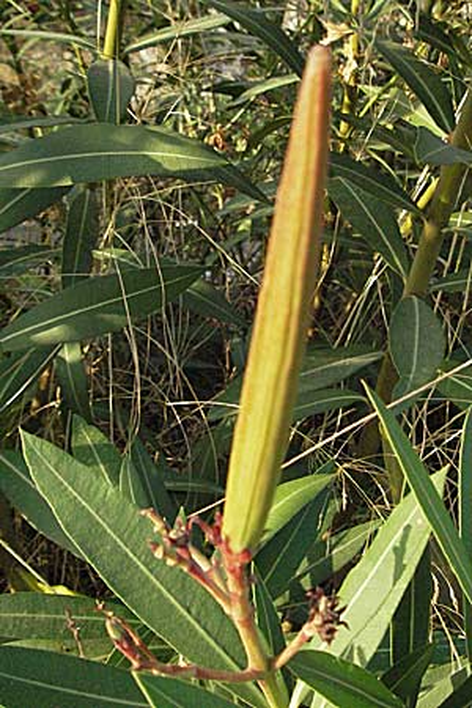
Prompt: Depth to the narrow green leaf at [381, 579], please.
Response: 47.1 centimetres

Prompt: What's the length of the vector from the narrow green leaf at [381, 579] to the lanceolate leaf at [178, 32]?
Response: 32.6 centimetres

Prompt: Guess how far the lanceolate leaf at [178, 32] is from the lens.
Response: 72.8 centimetres

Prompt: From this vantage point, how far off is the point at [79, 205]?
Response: 68.3 centimetres

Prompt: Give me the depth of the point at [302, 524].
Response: 57.1 centimetres

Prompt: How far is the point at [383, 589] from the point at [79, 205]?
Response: 26.4 centimetres

